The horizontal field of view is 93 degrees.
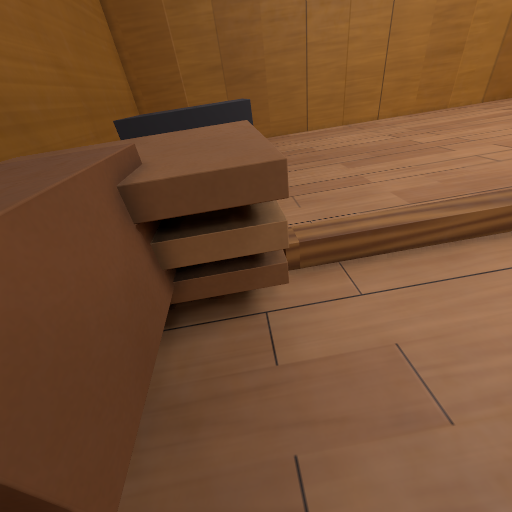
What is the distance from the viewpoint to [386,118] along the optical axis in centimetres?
231.5

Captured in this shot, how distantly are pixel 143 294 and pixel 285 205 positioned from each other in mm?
728

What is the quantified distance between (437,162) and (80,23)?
2.087 metres

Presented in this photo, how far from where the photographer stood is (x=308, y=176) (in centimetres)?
118.4

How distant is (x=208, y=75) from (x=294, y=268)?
2.116m

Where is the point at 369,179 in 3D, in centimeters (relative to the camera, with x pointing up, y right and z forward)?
(33.3, 49.5, 104.3)

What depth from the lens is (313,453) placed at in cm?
29.8

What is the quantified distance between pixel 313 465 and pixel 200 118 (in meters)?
0.907

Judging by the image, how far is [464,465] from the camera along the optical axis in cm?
27.2

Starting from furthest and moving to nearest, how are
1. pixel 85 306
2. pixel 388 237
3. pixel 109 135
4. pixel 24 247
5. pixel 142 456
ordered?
pixel 109 135 → pixel 388 237 → pixel 142 456 → pixel 85 306 → pixel 24 247

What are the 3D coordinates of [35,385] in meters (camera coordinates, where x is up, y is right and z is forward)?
(-0.076, -0.130, 0.141)

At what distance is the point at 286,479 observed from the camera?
282 millimetres

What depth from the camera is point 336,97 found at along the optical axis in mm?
2172

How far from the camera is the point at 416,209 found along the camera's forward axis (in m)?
0.608

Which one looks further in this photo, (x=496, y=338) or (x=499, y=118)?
(x=499, y=118)

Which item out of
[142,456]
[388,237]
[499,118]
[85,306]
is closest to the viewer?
[85,306]

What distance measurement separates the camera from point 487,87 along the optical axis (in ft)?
7.448

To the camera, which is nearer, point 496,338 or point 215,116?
point 496,338

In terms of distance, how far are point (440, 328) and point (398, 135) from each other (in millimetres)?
1708

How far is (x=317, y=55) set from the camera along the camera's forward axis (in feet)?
6.529

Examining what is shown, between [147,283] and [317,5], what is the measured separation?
8.326 feet

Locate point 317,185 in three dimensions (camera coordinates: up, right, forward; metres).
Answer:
(0.314, 0.274, 1.066)

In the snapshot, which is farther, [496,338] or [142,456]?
[496,338]
